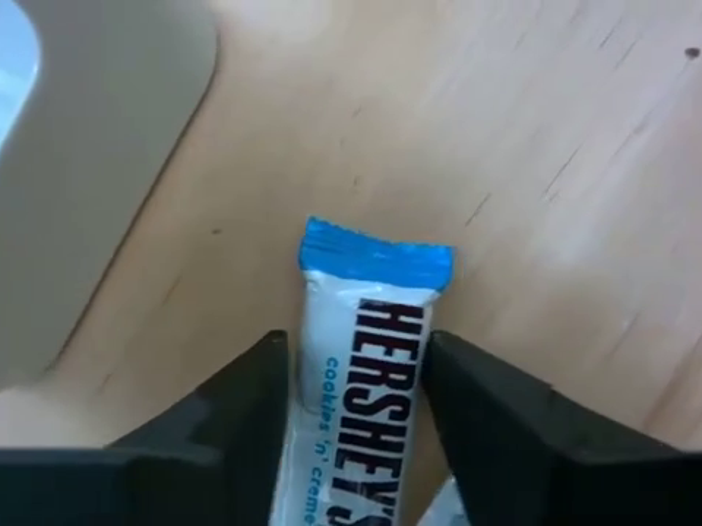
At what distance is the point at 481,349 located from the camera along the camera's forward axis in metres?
0.096

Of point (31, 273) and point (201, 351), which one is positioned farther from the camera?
point (201, 351)

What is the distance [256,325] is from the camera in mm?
111

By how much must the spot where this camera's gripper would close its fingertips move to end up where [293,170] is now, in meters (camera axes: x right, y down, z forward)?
(-0.015, -0.042, 0.001)

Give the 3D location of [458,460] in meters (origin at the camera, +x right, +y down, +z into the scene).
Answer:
(0.020, 0.037, 0.089)

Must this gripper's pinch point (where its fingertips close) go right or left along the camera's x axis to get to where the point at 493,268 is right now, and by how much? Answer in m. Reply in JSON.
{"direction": "right", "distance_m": 0.028}

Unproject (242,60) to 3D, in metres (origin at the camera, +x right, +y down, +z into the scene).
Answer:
(-0.027, -0.049, 0.113)

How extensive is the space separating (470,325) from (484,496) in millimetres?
36

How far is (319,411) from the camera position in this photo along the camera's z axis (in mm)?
97

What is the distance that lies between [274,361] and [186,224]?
0.155 ft

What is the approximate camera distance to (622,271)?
0.100m

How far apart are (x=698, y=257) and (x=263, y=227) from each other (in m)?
0.091

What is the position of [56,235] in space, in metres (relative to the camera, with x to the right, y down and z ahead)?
(-0.058, -0.005, 0.088)

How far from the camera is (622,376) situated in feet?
0.327

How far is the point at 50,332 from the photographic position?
10.4 cm

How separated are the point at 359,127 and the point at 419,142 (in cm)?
1.4

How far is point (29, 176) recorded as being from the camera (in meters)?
0.074

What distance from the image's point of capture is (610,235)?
0.101 metres

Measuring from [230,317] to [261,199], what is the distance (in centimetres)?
2.9

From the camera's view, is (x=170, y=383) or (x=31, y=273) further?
(x=170, y=383)

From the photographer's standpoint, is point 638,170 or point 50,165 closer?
point 50,165

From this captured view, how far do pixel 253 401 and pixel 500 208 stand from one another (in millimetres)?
66

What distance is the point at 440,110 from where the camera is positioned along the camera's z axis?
0.349ft

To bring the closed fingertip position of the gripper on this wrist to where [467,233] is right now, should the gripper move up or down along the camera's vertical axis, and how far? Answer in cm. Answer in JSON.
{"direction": "up", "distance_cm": 2.7}

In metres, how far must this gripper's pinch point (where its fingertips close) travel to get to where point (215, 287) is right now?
0.037
